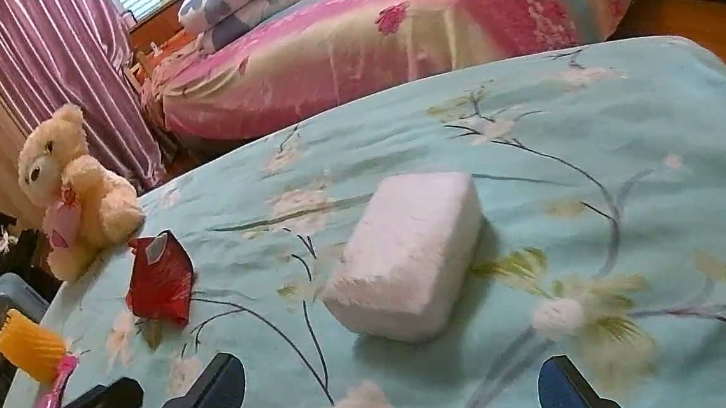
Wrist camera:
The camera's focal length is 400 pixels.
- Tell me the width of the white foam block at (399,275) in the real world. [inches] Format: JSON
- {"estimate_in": 1.9}
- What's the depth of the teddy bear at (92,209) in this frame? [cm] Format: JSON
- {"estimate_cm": 39.0}
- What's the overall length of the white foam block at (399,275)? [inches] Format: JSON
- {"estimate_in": 2.9}
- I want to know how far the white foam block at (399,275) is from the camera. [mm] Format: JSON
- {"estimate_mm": 141}
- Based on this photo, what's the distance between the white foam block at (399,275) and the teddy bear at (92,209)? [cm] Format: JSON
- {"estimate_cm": 45.7}
